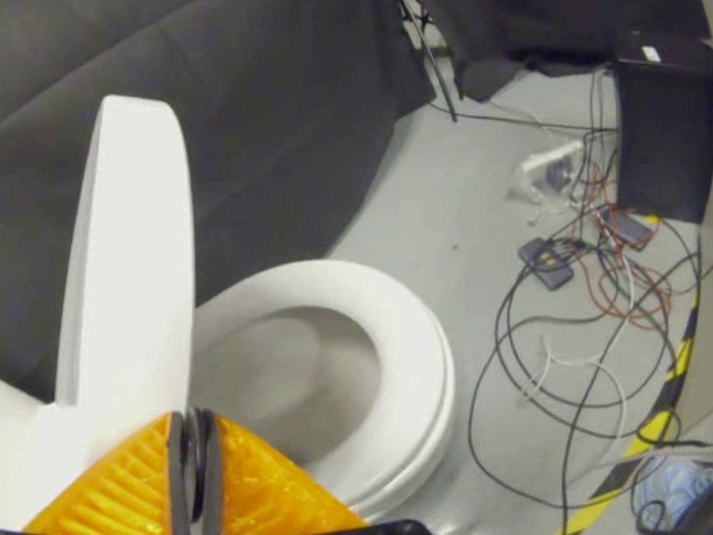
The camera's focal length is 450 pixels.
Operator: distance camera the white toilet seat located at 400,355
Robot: Roughly 14.6 inches.
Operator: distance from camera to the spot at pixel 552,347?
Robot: Around 29.6 inches.
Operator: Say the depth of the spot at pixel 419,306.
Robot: The spot at pixel 419,306 sits about 15.4 inches away.
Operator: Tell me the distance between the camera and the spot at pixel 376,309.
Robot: About 15.9 inches from the camera.
